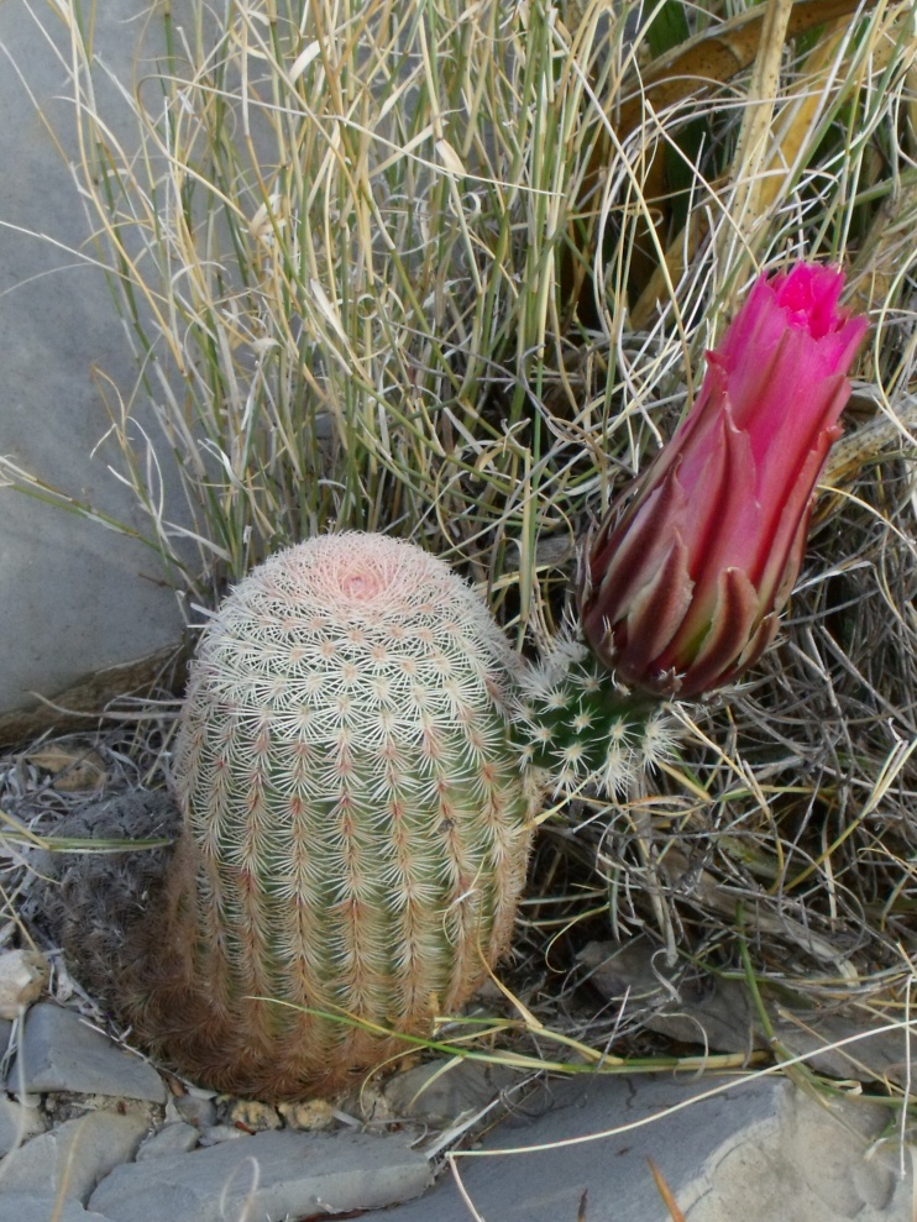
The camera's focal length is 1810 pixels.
Q1. How much distance separates the camera from the gray rock near <78, 1060> in metres? No need to be exact. Format: JSON
A1. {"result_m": 0.34}

Q2. Now find how far the pink flower near <724, 497> is from the gray rock near <78, 1060>. I need it in metres. No need to be exact. Format: JSON
A2. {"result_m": 0.17}

Q3. Find the depth of the pink flower. I need it in metres. No need to be exact. Format: JSON
A3. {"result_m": 0.27}

